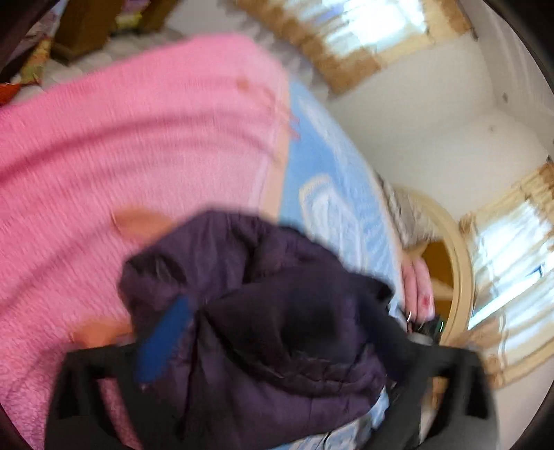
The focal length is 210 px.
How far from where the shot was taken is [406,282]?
3.077 ft

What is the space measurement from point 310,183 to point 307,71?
5.520ft

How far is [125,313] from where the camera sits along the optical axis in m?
0.13

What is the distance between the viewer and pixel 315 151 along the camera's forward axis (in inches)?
22.75

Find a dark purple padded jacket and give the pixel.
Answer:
[263, 312]

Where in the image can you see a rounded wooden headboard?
[457,277]

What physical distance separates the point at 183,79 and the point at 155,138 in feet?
0.52

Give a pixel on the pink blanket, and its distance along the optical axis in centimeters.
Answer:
[121, 138], 15.9 centimeters

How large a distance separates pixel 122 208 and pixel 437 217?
1.81m

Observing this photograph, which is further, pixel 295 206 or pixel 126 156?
pixel 295 206

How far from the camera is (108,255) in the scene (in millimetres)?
131

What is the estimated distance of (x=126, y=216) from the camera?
15.1 centimetres

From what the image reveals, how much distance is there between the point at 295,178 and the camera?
41.6cm

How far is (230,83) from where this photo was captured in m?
0.36

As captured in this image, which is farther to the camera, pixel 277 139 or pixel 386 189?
pixel 386 189

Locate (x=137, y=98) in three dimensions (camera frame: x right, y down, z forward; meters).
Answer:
(-0.167, -0.171, 0.180)

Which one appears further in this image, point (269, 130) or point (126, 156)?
point (269, 130)

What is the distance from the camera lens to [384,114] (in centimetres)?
167.8

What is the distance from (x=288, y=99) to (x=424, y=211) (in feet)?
4.54

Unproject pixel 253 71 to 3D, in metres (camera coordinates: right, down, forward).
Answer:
(-0.055, -0.497, 0.492)
